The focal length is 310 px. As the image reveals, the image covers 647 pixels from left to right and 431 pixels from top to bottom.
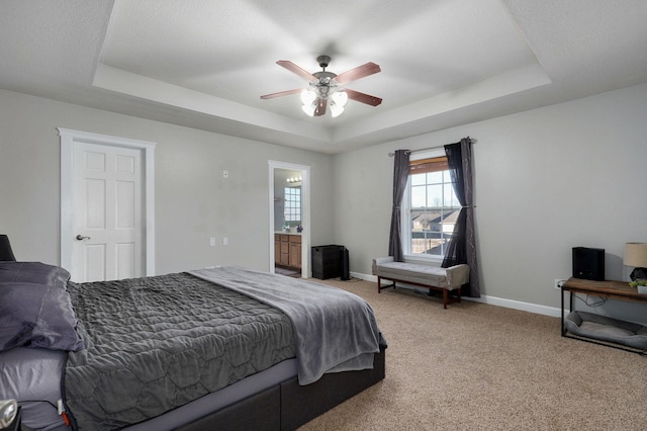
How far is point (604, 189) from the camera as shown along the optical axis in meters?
3.34

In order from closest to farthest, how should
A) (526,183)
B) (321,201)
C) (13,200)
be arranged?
(13,200) → (526,183) → (321,201)

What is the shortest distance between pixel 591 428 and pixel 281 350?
5.88ft

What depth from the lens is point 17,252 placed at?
3221mm

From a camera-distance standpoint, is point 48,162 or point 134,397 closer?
point 134,397

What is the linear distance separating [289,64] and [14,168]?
306 cm

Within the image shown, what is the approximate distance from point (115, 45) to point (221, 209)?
246 centimetres

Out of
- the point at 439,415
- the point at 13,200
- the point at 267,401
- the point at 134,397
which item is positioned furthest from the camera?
the point at 13,200

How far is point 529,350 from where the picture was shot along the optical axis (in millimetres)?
2754

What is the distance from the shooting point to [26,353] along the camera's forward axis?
1188mm

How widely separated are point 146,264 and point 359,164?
12.5 ft

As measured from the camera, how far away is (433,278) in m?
4.09

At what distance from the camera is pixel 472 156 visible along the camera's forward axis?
14.2ft

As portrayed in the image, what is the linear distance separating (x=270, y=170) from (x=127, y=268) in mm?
2547

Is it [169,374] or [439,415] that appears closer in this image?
[169,374]

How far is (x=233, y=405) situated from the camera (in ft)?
4.83

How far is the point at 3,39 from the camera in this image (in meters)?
2.27

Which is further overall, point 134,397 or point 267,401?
point 267,401

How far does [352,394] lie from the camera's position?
2.04 m

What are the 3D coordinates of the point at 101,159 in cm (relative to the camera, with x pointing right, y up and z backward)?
(-272, 69, -384)

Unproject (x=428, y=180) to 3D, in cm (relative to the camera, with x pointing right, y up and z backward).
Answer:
(166, 55, -497)

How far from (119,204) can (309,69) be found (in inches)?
113

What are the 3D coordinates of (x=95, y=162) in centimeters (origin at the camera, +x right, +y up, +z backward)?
(-275, 64, -379)
